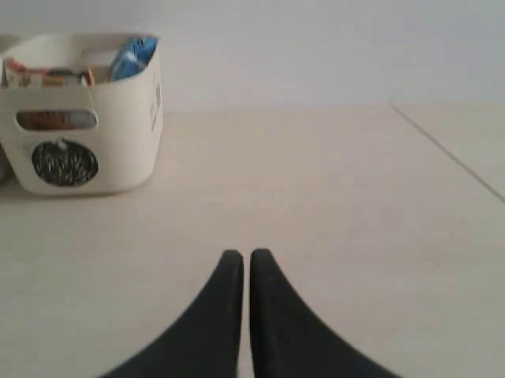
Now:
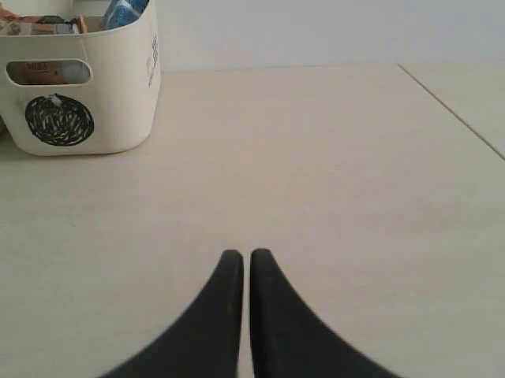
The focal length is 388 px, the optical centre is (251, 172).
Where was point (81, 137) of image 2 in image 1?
[85, 178]
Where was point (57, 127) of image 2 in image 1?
[62, 169]
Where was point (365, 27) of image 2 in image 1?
[359, 72]
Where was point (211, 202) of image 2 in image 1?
[208, 244]
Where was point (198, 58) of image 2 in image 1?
[199, 100]
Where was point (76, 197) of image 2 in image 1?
[78, 238]
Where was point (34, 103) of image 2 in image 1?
[41, 148]
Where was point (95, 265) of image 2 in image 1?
[93, 308]
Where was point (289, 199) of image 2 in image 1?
[285, 240]
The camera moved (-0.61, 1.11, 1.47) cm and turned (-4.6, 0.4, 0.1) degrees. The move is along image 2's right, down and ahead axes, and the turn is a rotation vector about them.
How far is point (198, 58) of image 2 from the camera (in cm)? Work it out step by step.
Match in image 1: (199, 100)
Lens distortion: small
Without the rotation = (199, 100) rotated by (4.6, -0.4, -0.1) degrees = (195, 67)
Disparity in y = 67 - 58 = 9 px, too small to triangulate
Estimated depth ≈ 64.5 cm
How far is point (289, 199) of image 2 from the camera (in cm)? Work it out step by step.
Match in image 1: (285, 240)
Lens distortion: small
Without the rotation = (285, 240) rotated by (4.6, -0.4, -0.1) degrees = (282, 208)
Disparity in y = 208 - 199 = 9 px, too small to triangulate
Estimated depth ≈ 39.7 cm
